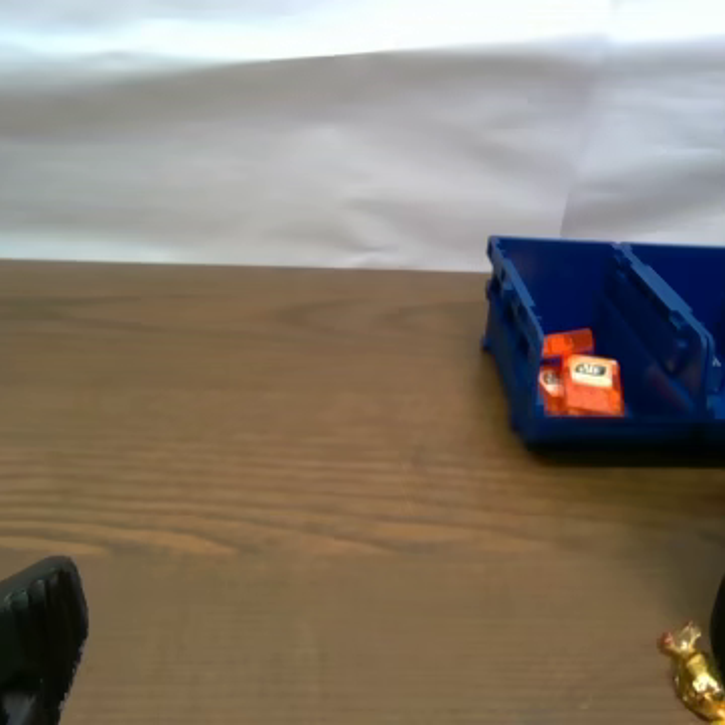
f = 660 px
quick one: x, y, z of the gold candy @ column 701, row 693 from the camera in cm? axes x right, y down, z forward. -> 13.0, 13.5, 26.6
